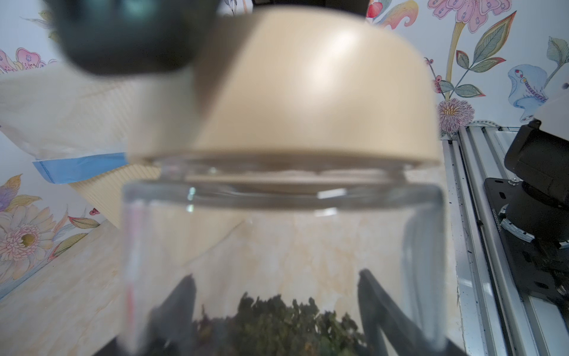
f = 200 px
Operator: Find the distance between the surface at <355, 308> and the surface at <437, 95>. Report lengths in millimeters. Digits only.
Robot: 539
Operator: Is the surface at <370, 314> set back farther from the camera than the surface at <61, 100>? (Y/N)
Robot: N
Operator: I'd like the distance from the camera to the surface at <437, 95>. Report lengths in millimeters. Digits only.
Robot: 503
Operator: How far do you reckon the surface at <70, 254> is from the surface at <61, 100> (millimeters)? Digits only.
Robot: 439
